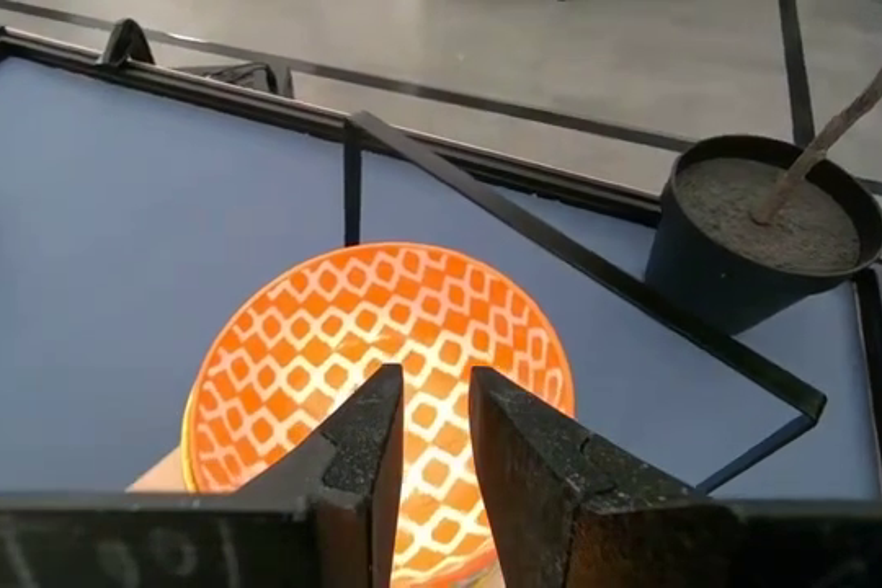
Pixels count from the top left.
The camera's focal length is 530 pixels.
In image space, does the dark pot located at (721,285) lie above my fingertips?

yes

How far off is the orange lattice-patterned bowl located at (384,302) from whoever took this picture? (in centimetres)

about 20.9 cm

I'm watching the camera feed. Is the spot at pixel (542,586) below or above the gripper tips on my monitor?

below

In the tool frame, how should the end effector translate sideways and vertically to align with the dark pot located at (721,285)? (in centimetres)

right: 19.2 cm and down: 5.1 cm

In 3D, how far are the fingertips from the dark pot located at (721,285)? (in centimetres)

about 28.9 cm

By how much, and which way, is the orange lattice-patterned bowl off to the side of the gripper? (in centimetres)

left: 1.3 cm

